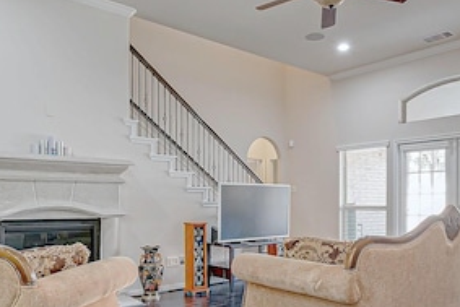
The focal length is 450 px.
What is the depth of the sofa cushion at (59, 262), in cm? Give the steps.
Edge pixels: (28, 263), (90, 251)
Physical span ≈ 34.3 cm
Span in pixels = √((90 - 28)² + (263 - 251)²) = 63 px
Distance from the camera = focal length × physical span / span in pixels = 450 × 34.3 / 63 = 245.0 cm
